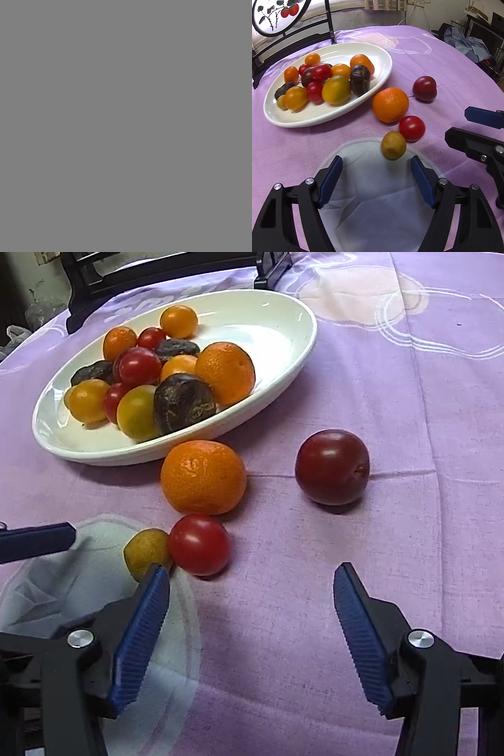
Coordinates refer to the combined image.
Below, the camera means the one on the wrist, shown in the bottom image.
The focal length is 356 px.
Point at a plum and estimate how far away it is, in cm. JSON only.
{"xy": [333, 467], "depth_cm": 16.6}
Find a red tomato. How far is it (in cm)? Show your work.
Position in the image: (199, 546)
Opposite edges: (167, 546), (230, 546)
Span in pixels = 230 − 167 = 63 px
Actual span ≈ 3.1 cm
Distance = focal length × actual span ÷ span in pixels = 356 × 3.1 ÷ 63 = 17.5 cm
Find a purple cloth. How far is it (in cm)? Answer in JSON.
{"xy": [480, 434], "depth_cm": 18.9}
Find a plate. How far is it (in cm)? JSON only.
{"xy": [280, 331], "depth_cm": 29.9}
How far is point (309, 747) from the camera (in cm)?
11.0
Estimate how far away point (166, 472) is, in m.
0.184
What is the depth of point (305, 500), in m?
0.193
